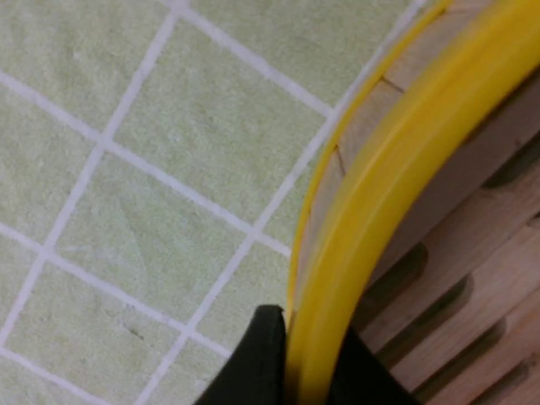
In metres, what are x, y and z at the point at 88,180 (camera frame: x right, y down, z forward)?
(-0.052, -0.006, 0.147)

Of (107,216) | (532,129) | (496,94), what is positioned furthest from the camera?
(107,216)

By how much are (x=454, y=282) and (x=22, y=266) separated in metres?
0.13

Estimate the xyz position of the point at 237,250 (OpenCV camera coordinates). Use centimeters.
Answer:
(-0.9, 1.4, 14.9)

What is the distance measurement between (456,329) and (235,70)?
3.37 inches

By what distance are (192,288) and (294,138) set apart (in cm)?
5.6

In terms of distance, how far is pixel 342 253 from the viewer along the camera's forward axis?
7.4cm

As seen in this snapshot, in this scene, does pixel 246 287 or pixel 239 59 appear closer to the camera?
pixel 239 59

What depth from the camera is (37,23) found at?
134mm

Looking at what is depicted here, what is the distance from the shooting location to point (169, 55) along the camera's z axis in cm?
13.3

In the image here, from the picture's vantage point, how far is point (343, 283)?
0.247 feet

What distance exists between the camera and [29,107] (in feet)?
0.47

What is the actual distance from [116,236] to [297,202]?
0.181 ft

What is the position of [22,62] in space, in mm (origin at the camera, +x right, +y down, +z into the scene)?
(-66, -37, 138)

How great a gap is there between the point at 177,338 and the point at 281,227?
5.1 centimetres

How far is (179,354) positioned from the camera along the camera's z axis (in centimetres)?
16.3

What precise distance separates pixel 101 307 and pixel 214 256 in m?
0.04

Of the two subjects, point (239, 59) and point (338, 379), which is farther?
point (239, 59)

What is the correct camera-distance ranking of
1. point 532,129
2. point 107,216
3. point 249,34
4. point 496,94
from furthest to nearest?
point 107,216 > point 249,34 > point 532,129 > point 496,94

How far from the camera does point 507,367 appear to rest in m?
0.13

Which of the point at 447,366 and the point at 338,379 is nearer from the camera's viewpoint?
the point at 338,379

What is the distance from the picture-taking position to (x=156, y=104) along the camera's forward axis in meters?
0.14

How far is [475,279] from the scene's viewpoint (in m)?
0.12
